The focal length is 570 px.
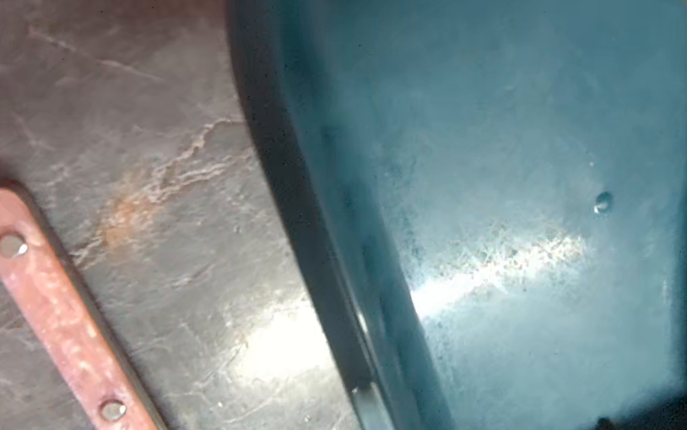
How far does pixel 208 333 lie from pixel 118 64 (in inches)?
2.74

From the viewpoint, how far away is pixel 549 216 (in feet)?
0.542

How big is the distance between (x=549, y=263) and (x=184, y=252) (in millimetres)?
105

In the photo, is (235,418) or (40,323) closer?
(40,323)

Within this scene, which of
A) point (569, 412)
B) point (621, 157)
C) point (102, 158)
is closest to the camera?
point (102, 158)

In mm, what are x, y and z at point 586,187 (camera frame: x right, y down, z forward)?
(73, -8, 163)

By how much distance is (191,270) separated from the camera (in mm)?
155

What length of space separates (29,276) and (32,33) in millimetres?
51

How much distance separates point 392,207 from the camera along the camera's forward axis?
6.15 inches

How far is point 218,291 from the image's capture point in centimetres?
15.8

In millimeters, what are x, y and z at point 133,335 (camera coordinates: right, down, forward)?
(-53, 28, 159)

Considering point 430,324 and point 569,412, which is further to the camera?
point 569,412

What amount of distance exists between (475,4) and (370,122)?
3.9 centimetres

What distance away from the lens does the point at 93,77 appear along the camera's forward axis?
133 mm

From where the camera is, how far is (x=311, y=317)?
0.165 metres

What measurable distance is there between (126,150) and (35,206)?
0.024 metres

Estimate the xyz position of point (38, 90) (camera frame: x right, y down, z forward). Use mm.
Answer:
(-68, -27, 133)

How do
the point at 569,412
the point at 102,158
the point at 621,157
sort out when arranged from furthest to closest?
the point at 569,412, the point at 621,157, the point at 102,158

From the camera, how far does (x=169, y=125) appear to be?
140mm

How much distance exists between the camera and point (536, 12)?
0.464 ft

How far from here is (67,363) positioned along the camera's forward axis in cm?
14.8

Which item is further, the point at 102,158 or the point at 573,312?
the point at 573,312
